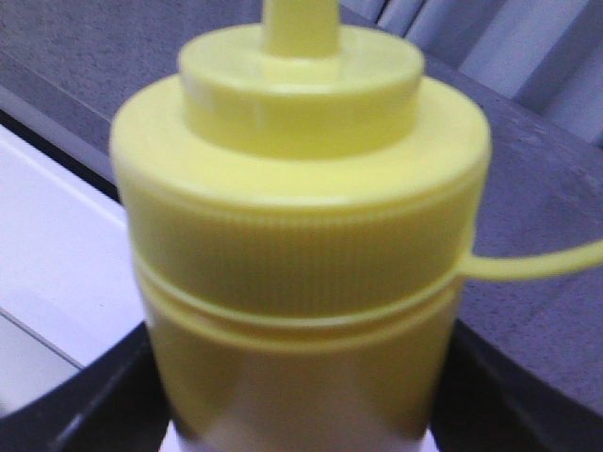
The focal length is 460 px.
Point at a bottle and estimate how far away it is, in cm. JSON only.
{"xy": [302, 174], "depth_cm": 5.6}
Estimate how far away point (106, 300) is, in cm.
39.4
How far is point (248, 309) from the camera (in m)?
0.063
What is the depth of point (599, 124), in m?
0.823
